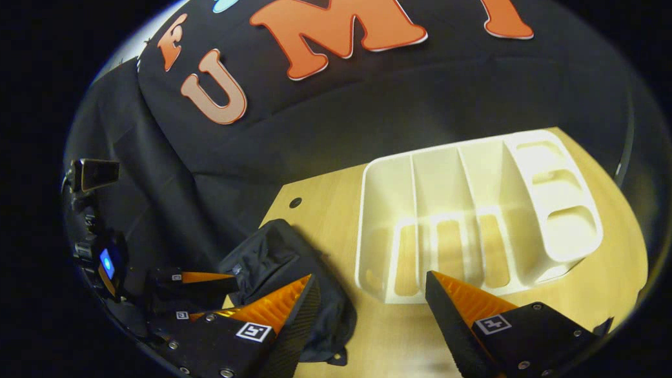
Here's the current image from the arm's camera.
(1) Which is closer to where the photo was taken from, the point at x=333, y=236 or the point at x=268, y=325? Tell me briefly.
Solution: The point at x=268, y=325, by the look of it.
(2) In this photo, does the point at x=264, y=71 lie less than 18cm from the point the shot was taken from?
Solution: No.
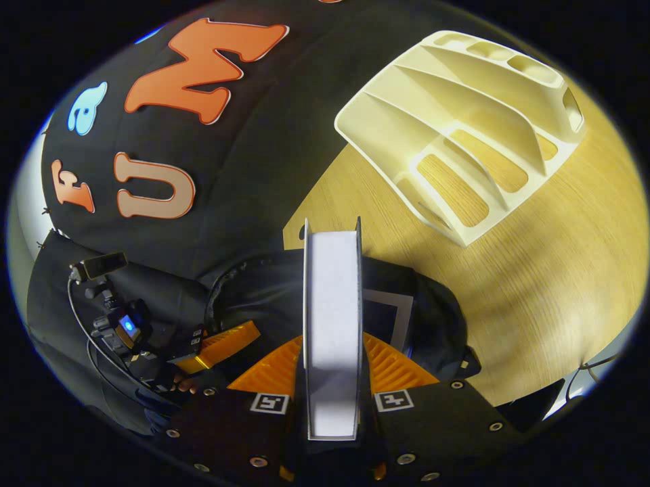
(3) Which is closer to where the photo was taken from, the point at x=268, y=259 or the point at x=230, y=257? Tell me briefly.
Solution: The point at x=268, y=259, by the look of it.
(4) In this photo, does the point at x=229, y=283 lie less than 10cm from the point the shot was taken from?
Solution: No.
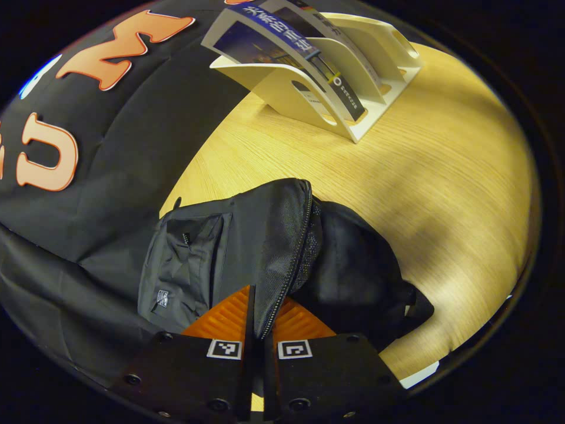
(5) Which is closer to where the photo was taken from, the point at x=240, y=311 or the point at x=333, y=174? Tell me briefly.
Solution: The point at x=240, y=311, by the look of it.
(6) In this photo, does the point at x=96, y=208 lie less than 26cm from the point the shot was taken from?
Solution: No.
